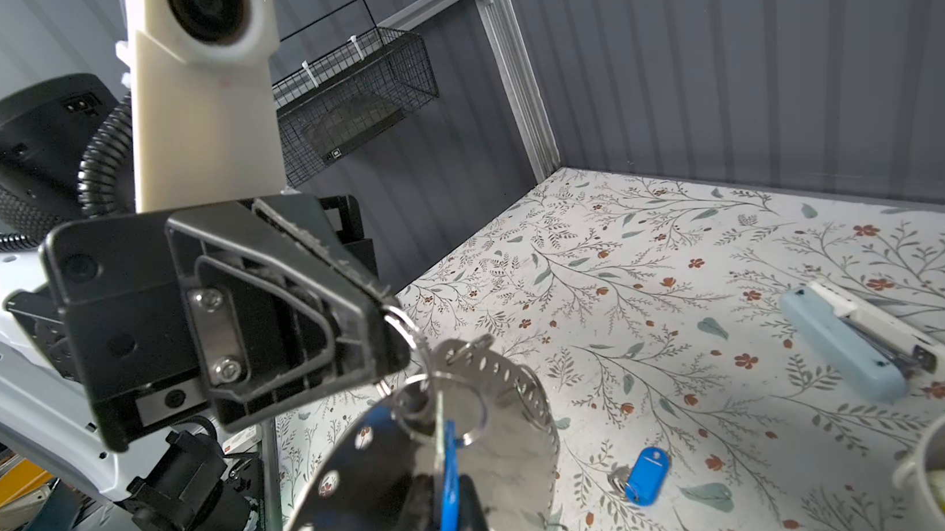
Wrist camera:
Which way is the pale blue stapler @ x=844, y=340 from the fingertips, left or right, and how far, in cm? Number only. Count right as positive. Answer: 31.2
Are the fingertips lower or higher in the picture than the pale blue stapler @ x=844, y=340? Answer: lower
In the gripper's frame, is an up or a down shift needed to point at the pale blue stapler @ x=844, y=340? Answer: down
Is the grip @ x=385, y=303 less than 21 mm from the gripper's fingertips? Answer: no
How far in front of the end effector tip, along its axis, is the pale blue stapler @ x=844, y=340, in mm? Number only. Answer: 181
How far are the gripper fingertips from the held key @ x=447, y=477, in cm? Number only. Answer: 1.9
